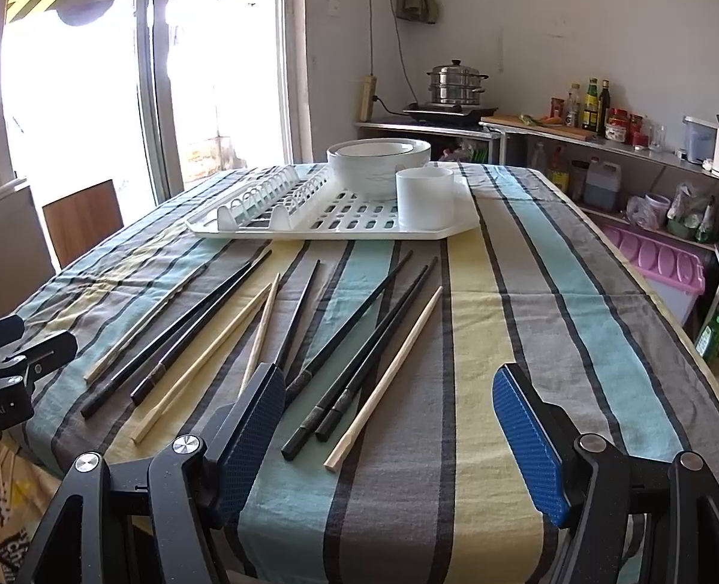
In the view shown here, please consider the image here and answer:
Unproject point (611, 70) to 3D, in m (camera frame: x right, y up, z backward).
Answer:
(1.118, 0.991, -1.142)

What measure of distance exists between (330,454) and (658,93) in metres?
1.82

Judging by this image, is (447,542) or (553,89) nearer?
(447,542)

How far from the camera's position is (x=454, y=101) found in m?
1.47

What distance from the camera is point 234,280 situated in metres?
0.36

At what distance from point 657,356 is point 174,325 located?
398 millimetres

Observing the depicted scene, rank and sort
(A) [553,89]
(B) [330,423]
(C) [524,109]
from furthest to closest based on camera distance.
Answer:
(C) [524,109], (A) [553,89], (B) [330,423]

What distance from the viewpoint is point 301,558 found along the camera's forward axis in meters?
0.14

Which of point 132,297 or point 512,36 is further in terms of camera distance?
point 512,36

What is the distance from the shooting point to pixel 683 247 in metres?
1.11

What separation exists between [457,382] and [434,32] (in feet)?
6.77

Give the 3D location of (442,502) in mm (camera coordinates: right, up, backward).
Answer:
(38, -103, -156)

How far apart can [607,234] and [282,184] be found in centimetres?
136.2

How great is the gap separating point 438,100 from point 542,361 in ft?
5.26

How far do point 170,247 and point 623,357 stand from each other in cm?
51.5

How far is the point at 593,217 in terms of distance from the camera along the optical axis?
1.40 meters

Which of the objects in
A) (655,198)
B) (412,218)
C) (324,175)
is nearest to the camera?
(412,218)

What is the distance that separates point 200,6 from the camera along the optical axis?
2.34 metres

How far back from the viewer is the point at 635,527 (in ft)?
0.38

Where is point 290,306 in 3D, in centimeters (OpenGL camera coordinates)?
(-6.0, -1.2, -31.6)

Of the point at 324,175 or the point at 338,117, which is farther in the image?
the point at 338,117

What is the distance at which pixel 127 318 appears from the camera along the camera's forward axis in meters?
0.31

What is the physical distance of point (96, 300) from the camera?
338 millimetres
